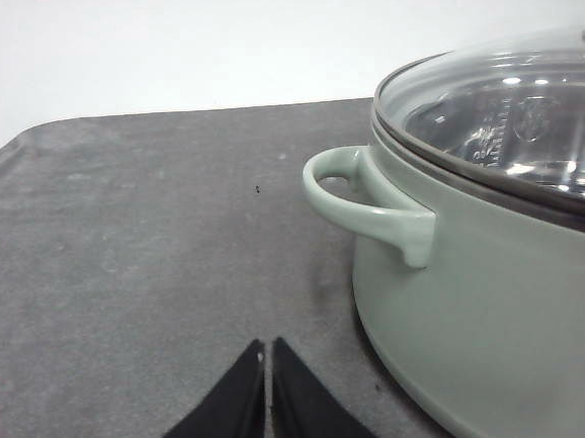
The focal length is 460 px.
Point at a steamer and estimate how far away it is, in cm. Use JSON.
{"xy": [474, 303], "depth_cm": 16.7}
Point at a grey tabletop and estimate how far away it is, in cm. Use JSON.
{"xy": [131, 262], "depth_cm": 38.2}
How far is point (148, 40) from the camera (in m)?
0.67
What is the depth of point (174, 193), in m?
0.48
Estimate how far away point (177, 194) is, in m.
0.48
